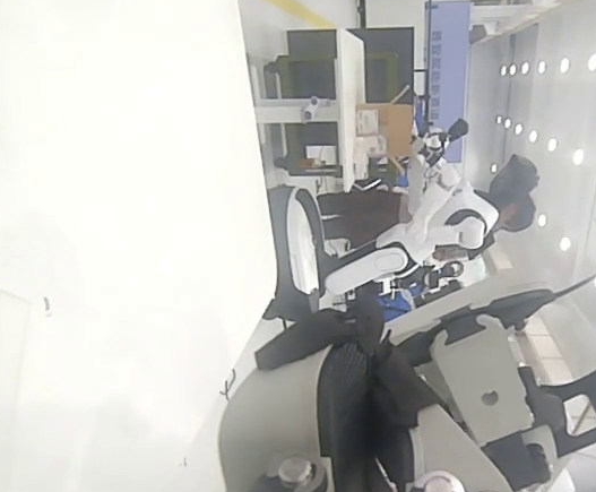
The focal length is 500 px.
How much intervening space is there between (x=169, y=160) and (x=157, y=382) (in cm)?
21.0

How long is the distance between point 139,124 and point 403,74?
2774 millimetres

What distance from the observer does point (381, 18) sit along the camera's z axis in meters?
6.055

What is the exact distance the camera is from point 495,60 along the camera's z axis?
666.7 cm

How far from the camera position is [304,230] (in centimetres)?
257.2

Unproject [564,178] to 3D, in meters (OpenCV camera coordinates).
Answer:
(3.521, -0.833, 6.438)

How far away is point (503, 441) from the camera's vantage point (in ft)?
0.521

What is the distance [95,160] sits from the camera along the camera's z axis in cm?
41.8

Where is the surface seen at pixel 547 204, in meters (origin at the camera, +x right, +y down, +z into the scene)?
(3.361, -0.510, 6.518)

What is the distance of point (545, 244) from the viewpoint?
21.271 ft

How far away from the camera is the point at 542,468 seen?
0.155 metres

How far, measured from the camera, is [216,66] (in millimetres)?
675

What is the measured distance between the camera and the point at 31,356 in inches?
12.73

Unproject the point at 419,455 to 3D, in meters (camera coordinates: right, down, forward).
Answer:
(0.028, 0.049, 0.106)
